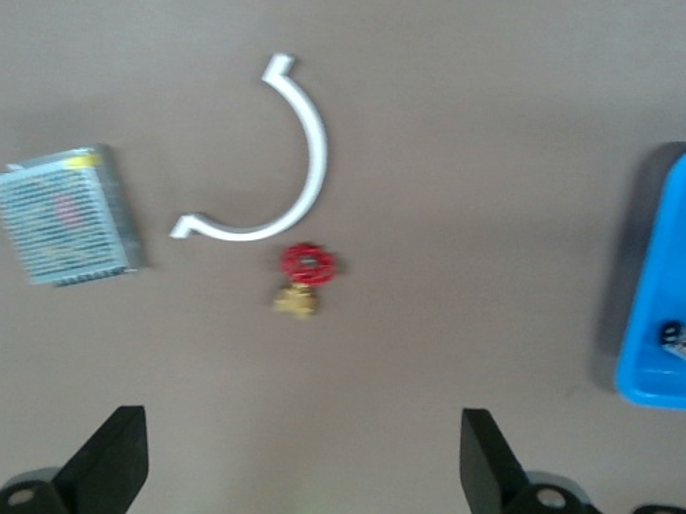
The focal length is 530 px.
Is the white curved bracket at pixel x=190, y=223 to the gripper's left or to its right?
Answer: left
Give the along-axis distance from the fingertip plane to the white curved bracket at pixel x=190, y=223. Answer in centimeters.
Answer: about 34.7 cm
Is it an upward or downward move in the gripper's image to point at the white curved bracket at pixel x=190, y=223?
Answer: up
